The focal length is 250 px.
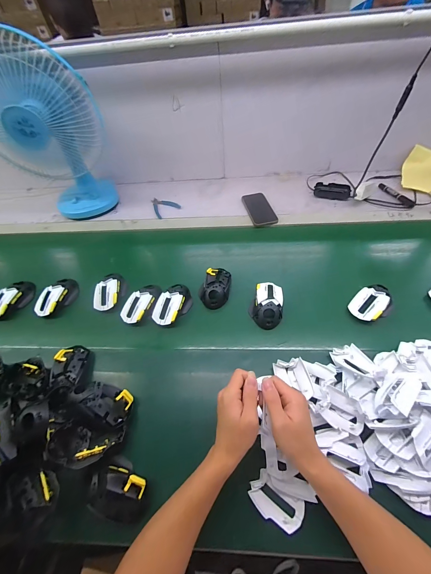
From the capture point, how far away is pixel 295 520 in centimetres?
36.2

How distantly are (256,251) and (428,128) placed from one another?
710mm

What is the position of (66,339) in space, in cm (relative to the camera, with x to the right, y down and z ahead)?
(-34.7, 12.3, 57.9)

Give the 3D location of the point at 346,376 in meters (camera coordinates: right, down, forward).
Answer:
(0.239, 0.163, 0.454)

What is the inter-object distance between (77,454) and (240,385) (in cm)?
28.4

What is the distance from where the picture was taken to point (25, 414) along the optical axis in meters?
0.399

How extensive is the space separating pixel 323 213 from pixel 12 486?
3.037 ft

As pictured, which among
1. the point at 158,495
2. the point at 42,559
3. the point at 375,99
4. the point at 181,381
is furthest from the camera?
the point at 375,99

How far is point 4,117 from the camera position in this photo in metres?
0.570

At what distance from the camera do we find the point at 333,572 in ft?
1.356

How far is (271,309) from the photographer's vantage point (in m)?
0.551

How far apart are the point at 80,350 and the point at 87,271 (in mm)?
252

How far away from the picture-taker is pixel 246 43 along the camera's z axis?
0.639 metres

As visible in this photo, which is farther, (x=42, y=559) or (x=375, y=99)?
(x=375, y=99)

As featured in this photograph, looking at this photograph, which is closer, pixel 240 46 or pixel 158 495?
pixel 158 495

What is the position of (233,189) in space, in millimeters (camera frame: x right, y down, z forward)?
(64, -345, 886)

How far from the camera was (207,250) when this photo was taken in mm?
723

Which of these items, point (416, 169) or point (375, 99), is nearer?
point (375, 99)

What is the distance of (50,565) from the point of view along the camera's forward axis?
1.826 ft

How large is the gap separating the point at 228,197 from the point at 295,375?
24.60 inches

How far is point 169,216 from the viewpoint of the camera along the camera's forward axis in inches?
31.73

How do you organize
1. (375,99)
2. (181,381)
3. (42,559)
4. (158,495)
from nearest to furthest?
(158,495) → (181,381) → (42,559) → (375,99)

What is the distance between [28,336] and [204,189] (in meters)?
0.692
